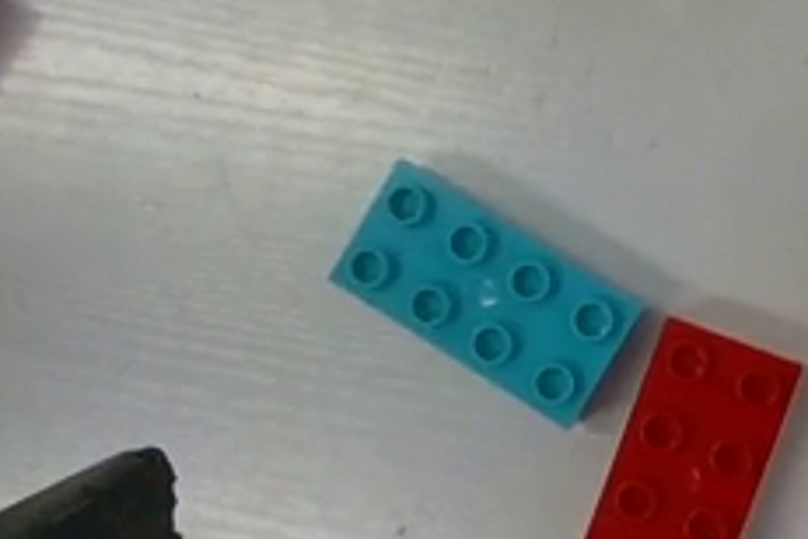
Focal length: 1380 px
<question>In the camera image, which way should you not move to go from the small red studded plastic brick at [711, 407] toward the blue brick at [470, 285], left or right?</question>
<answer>Right</answer>
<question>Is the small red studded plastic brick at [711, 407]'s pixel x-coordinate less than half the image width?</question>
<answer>No</answer>
